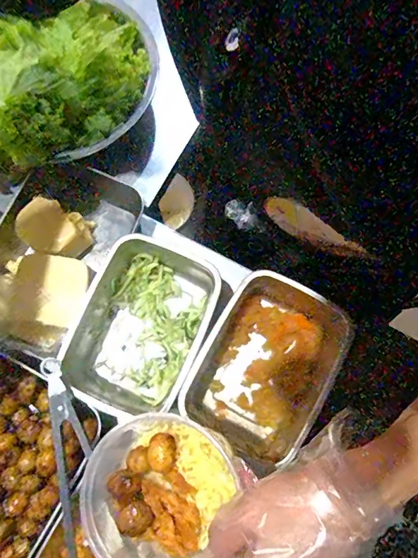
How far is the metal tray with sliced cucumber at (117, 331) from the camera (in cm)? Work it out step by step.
Edge pixels: (176, 251), (99, 411)
Physical size ≈ 20.2 cm
Size in the image = √((176 - 99)² + (411 - 251)²) = 178 px
Focal length ≈ 420 px
Depth = focal length · physical size / size in the image = 420 · 20.2 / 178 = 47.7 cm
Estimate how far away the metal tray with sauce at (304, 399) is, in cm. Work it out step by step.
Edge pixels: (316, 292), (229, 444)
Physical size ≈ 19.4 cm
Size in the image = √((316 - 229)² + (444 - 292)²) = 175 px
Depth = focal length · physical size / size in the image = 420 · 19.4 / 175 = 46.6 cm
